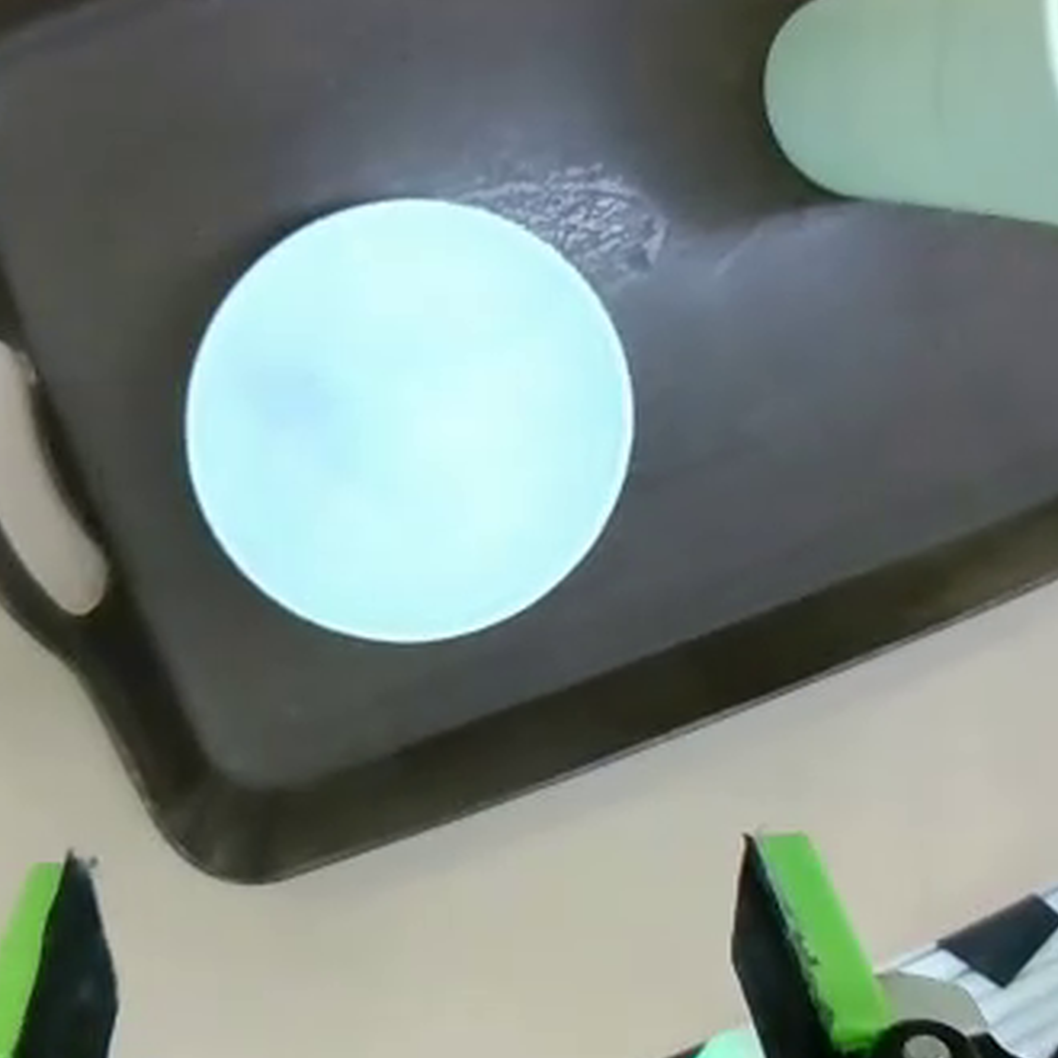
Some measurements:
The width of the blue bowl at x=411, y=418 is 0.115 metres.
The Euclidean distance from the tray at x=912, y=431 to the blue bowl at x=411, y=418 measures 0.182 metres.
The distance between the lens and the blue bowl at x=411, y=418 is 0.295 metres.
